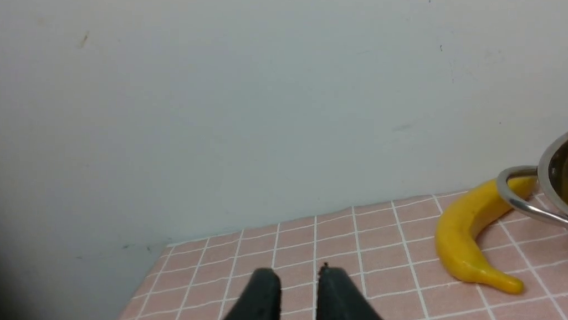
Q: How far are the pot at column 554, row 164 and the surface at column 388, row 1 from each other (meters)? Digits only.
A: 0.222
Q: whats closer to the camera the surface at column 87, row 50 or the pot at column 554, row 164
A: pot at column 554, row 164
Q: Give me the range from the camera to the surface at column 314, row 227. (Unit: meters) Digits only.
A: 0.559
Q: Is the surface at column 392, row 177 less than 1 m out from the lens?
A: yes
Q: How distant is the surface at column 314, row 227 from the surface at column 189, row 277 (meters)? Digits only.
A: 0.147
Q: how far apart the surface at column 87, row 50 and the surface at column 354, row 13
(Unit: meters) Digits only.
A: 0.286
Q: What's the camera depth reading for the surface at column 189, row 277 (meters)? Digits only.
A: 0.538
